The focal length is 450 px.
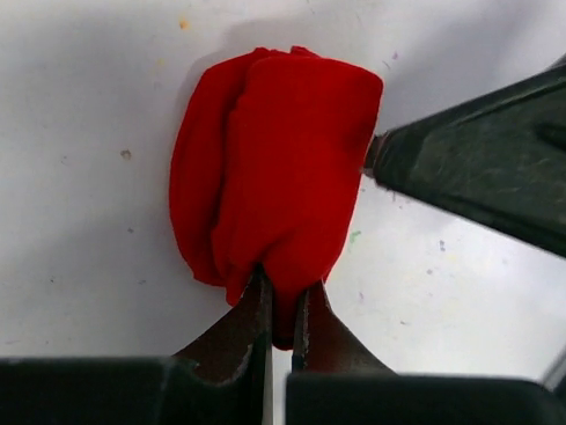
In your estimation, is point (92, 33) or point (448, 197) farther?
point (92, 33)

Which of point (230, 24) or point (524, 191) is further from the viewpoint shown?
point (230, 24)

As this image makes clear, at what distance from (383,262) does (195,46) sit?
12.7 centimetres

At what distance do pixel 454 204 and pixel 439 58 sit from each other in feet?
0.46

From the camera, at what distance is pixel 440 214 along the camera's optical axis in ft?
0.77

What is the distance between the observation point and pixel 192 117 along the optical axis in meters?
0.14

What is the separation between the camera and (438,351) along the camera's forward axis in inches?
10.02

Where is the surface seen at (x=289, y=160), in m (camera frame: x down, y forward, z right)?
(-0.015, 0.135, 0.002)

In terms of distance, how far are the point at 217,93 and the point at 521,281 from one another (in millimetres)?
259

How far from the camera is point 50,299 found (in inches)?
5.16

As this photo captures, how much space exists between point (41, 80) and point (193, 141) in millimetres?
42

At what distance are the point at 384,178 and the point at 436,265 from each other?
15.3 centimetres

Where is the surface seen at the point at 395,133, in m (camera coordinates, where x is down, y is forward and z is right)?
(-0.018, 0.104, 0.026)

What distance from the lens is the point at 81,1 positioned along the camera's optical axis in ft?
0.41

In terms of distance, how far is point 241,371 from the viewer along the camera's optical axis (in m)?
0.07

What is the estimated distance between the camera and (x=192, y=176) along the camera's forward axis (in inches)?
5.58

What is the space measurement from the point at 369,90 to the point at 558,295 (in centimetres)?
29.9

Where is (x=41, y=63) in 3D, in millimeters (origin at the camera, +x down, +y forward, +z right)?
(-38, 121, -62)

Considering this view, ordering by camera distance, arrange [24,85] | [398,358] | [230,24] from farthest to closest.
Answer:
1. [398,358]
2. [230,24]
3. [24,85]

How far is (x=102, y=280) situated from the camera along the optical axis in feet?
0.46

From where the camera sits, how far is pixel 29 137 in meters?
0.12

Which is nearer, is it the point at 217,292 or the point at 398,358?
the point at 217,292

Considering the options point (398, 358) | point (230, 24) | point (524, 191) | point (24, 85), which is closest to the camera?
point (524, 191)
